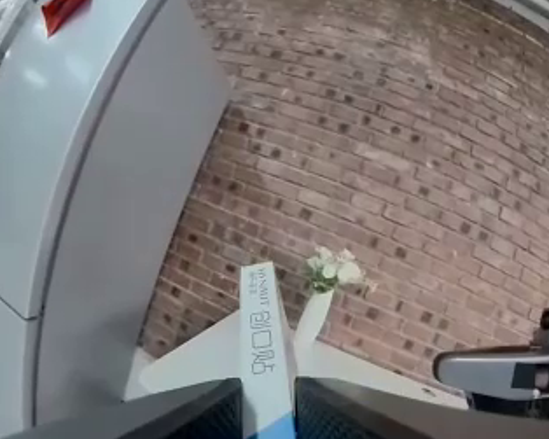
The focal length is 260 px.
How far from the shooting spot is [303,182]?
37.33 inches

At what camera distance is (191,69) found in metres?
0.68

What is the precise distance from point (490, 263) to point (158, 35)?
1230 millimetres

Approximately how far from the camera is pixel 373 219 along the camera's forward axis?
0.89 meters

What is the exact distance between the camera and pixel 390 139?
2.998 ft

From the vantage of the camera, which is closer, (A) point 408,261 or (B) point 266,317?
(B) point 266,317

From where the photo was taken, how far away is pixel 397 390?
26.35 inches

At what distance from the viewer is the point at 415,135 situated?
900mm

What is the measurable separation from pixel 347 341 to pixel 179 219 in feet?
2.59

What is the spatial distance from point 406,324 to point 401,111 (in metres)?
0.78

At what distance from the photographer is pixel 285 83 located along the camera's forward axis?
1.00 meters

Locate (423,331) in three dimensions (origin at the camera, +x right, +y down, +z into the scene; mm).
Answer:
(540, 391, 820)

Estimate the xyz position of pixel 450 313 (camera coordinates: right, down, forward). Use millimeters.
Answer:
(636, 327, 811)

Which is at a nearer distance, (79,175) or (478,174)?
(79,175)

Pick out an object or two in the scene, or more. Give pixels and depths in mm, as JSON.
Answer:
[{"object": "flat white-and-blue printed box", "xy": [261, 338], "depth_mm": 119}]

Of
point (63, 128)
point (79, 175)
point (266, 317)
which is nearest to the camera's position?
point (266, 317)

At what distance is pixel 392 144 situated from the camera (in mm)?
911

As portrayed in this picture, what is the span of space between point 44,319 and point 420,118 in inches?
51.54
